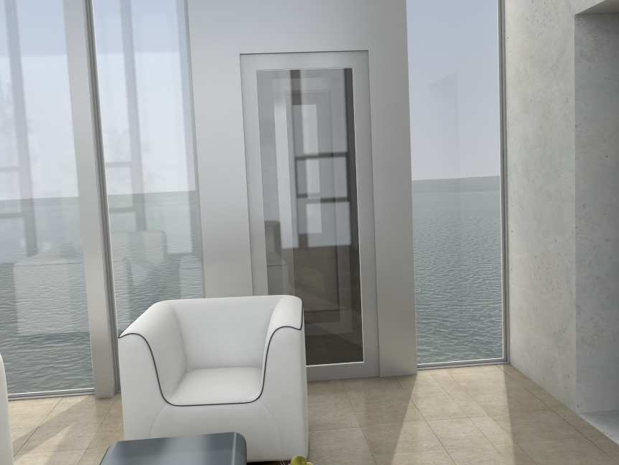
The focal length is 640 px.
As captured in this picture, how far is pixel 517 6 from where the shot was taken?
3921mm

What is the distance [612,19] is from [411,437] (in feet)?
7.79

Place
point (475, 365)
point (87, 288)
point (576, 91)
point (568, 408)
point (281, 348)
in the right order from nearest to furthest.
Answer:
point (281, 348) < point (576, 91) < point (568, 408) < point (87, 288) < point (475, 365)

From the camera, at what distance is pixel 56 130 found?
156 inches

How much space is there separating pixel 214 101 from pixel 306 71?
1.97 ft

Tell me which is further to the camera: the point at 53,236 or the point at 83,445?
the point at 53,236

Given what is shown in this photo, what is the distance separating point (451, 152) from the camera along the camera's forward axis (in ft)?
13.8

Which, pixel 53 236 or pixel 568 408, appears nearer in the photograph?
pixel 568 408

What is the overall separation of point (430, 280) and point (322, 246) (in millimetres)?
782

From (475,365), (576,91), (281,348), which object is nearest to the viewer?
(281,348)

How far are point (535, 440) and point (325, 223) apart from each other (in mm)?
1754

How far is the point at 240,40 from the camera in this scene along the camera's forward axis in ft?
12.8

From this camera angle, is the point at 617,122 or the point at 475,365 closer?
the point at 617,122

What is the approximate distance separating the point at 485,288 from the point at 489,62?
1494 millimetres

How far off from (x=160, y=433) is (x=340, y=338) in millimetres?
1607

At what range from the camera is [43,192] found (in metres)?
4.00

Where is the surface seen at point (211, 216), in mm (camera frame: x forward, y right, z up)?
(3995, -615, 99)

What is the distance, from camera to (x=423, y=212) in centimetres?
423

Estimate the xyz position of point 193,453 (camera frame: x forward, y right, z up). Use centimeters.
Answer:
(229, -42, -79)

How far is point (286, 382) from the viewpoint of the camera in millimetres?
2822

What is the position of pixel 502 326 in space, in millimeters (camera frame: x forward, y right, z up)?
(4358, 1319, -639)

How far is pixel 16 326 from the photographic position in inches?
160

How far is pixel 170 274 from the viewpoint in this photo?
4122mm
